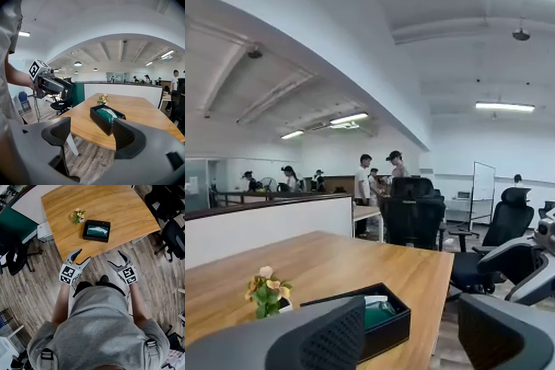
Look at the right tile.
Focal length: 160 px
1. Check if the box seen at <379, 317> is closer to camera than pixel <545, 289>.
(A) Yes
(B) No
B
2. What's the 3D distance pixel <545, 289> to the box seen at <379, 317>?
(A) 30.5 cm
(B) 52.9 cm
A
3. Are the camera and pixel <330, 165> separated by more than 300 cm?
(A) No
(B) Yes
B
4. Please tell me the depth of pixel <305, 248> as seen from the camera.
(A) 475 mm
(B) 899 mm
B
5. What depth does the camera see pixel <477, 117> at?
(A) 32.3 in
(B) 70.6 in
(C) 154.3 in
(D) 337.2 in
C
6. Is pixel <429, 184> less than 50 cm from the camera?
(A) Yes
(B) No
B
